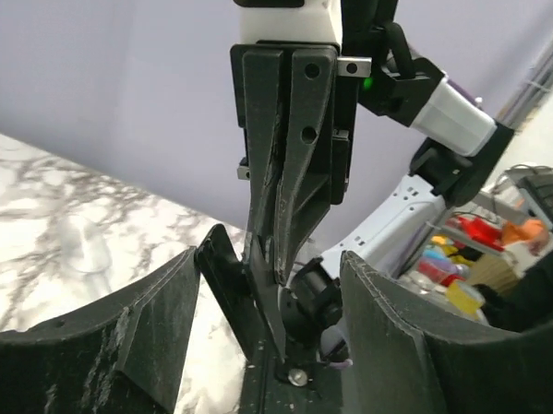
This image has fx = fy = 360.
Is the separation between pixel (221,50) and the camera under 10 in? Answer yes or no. no
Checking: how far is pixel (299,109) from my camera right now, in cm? That's 19.2 cm.
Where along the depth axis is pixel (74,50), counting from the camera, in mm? Its depth is about 706 mm.
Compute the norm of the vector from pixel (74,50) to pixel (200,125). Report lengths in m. Somewhere around 0.274 m.
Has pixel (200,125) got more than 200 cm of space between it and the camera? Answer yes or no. no
